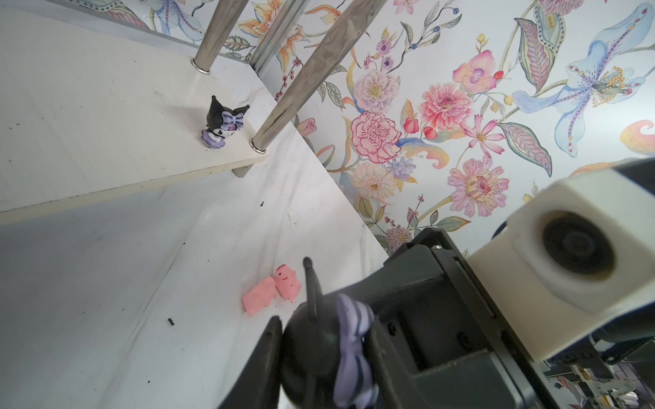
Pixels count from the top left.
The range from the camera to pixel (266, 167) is 0.48 metres.
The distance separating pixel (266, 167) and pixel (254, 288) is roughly 0.26 metres.
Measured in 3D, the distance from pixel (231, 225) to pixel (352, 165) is 0.47 metres.
